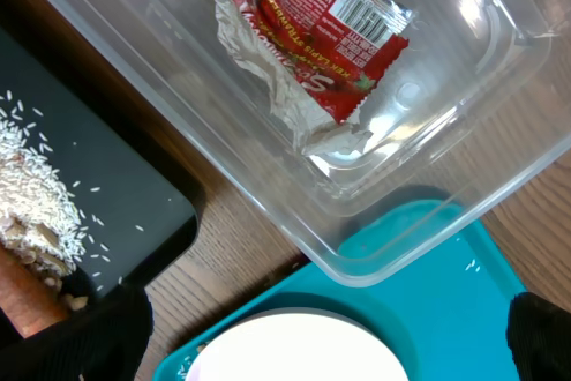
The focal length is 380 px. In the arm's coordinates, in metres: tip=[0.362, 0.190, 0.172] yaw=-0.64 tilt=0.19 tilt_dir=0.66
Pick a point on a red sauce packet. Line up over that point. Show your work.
Red sauce packet: at (330, 29)
Going straight down, the gripper lands at: (318, 154)
Error right in the picture ≈ 0.005 m
Error up in the picture ≈ 0.077 m
Picture right, in the arm's axes = (cos(yaw), sin(yaw)) = (cos(-0.64), sin(-0.64)) = (0.802, -0.597)
Picture up, in the arm's axes = (-sin(yaw), cos(yaw)) = (0.597, 0.802)
Move = error right × picture right + error up × picture up = 0.005 × (0.802, -0.597) + 0.077 × (0.597, 0.802) = (0.050, 0.059) m
Target = tip + move = (0.362, 0.190) + (0.050, 0.059) = (0.412, 0.249) m
Distance to move = √(0.050² + 0.059²) = 0.077 m
Lined up to begin with (within 0.02 m)? 0.077 ≥ 0.02, so no
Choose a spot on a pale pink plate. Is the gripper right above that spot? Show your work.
Pale pink plate: at (306, 356)
Going straight down, the gripper lands at: (318, 154)
Error right in the picture ≈ -0.011 m
Error up in the picture ≈ -0.169 m
Picture right, in the arm's axes = (cos(yaw), sin(yaw)) = (cos(-0.64), sin(-0.64)) = (0.802, -0.597)
Picture up, in the arm's axes = (-sin(yaw), cos(yaw)) = (0.597, 0.802)
Move = error right × picture right + error up × picture up = -0.011 × (0.802, -0.597) + (-0.169) × (0.597, 0.802) = (-0.110, -0.129) m
Target = tip + move = (0.362, 0.190) + (-0.110, -0.129) = (0.252, 0.061) m
Distance to move = √((-0.110)² + (-0.129)²) = 0.170 m
Lined up (within 0.02 m)? 0.170 ≥ 0.02, so no
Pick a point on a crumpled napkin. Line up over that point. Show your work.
Crumpled napkin: at (263, 64)
Going straight down, the gripper lands at: (318, 154)
Error right in the picture ≈ -0.033 m
Error up in the picture ≈ 0.061 m
Picture right, in the arm's axes = (cos(yaw), sin(yaw)) = (cos(-0.64), sin(-0.64)) = (0.802, -0.597)
Picture up, in the arm's axes = (-sin(yaw), cos(yaw)) = (0.597, 0.802)
Move = error right × picture right + error up × picture up = -0.033 × (0.802, -0.597) + 0.061 × (0.597, 0.802) = (0.010, 0.069) m
Target = tip + move = (0.362, 0.190) + (0.010, 0.069) = (0.372, 0.259) m
Distance to move = √(0.010² + 0.069²) = 0.070 m
Lined up to begin with (within 0.02 m)? 0.070 ≥ 0.02, so no
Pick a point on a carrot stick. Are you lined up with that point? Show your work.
Carrot stick: at (8, 294)
Going straight down, the gripper lands at: (318, 154)
Error right in the picture ≈ -0.216 m
Error up in the picture ≈ -0.093 m
Picture right, in the arm's axes = (cos(yaw), sin(yaw)) = (cos(-0.64), sin(-0.64)) = (0.802, -0.597)
Picture up, in the arm's axes = (-sin(yaw), cos(yaw)) = (0.597, 0.802)
Move = error right × picture right + error up × picture up = -0.216 × (0.802, -0.597) + (-0.093) × (0.597, 0.802) = (-0.229, 0.054) m
Target = tip + move = (0.362, 0.190) + (-0.229, 0.054) = (0.133, 0.244) m
Distance to move = √((-0.229)² + 0.054²) = 0.235 m
Lined up (within 0.02 m)? 0.235 ≥ 0.02, so no
